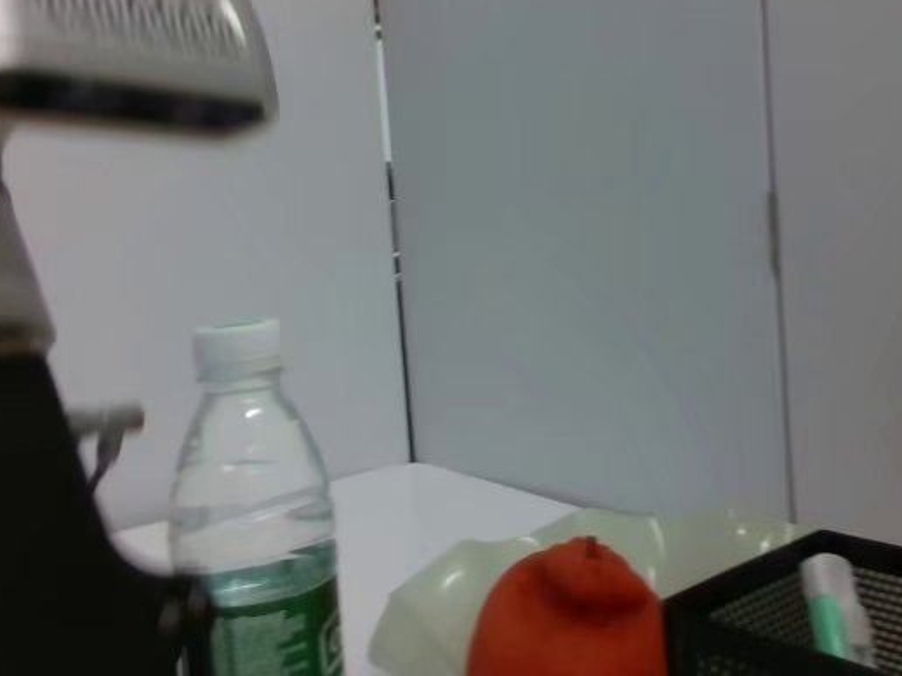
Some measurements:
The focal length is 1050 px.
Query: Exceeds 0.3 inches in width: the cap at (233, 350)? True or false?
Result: True
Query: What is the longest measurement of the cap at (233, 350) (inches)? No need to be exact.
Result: 1
